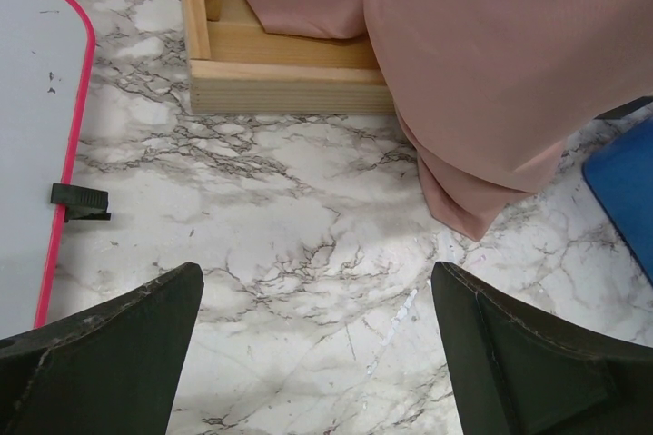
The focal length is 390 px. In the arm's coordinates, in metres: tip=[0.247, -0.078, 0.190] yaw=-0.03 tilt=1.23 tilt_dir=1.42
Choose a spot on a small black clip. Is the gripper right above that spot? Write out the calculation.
Small black clip: pixel (84, 201)
Going straight down, the gripper lands at: (253, 318)
Error right in the image ≈ -0.119 m
Error up in the image ≈ 0.065 m
Image right, in the arm's axes = (cos(yaw), sin(yaw)) = (cos(-0.03), sin(-0.03)) = (1.000, -0.030)
Image up, in the arm's axes = (-sin(yaw), cos(yaw)) = (0.030, 1.000)
Move = error right × image right + error up × image up = -0.119 × (1.000, -0.030) + 0.065 × (0.030, 1.000) = (-0.117, 0.069) m
Target = tip + move = (0.247, -0.078) + (-0.117, 0.069) = (0.130, -0.009) m
Distance to move = √((-0.117)² + 0.069²) = 0.136 m
Lined up (within 0.02 m)? 0.136 ≥ 0.02, so no
